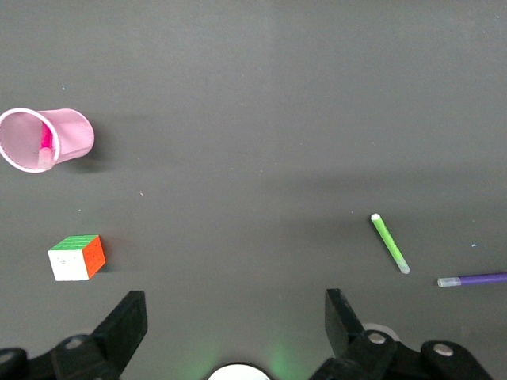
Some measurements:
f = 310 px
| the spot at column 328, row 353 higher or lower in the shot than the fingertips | Lower. |
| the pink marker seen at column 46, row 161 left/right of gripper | Left. |
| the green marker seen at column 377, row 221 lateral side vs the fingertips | Right. |
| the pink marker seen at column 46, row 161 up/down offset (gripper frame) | Up by 8.3 cm. |
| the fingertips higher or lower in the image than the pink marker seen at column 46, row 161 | Lower. |
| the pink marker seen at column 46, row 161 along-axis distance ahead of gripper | 29.4 cm. |
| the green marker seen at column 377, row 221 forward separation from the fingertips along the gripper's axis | 36.5 cm. |
